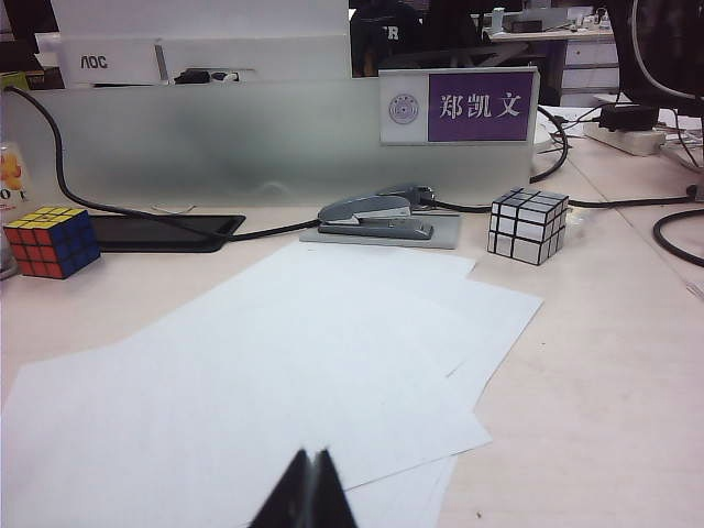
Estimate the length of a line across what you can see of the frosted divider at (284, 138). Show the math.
Physical span ≈ 15.8 cm
Endpoints: (284, 82), (285, 203)
Span in pixels = √((285 - 284)² + (203 - 82)²) = 121 px
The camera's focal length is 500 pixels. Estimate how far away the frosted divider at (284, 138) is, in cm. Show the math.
Depth = focal length · physical span / span in pixels = 500 · 15.8 / 121 = 65.3 cm
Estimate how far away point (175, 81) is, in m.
0.771
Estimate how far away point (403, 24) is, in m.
0.893
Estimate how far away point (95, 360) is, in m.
0.397
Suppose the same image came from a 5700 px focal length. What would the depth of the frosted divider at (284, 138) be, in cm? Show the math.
Depth = focal length · physical span / span in pixels = 5700 · 15.8 / 121 = 744.3 cm
